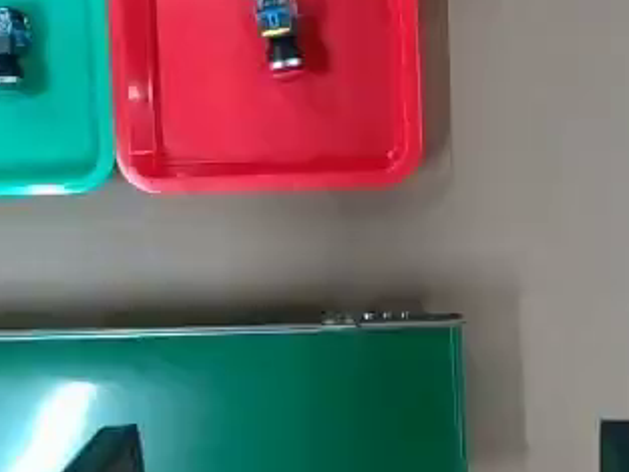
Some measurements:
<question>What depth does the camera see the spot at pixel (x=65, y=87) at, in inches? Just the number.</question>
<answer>28.3</answer>
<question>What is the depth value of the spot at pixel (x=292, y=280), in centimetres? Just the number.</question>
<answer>70.3</answer>
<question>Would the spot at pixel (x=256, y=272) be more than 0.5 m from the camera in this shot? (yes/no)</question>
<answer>yes</answer>
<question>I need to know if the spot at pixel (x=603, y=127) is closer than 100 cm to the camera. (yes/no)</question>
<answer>yes</answer>
